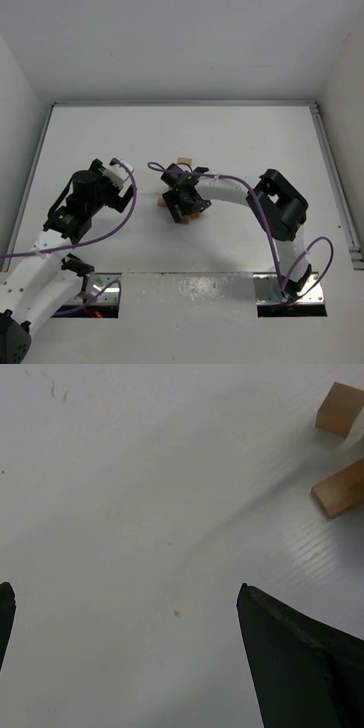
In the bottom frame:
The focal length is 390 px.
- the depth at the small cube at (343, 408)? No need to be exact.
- 26 cm.
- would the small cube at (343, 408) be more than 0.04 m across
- No.
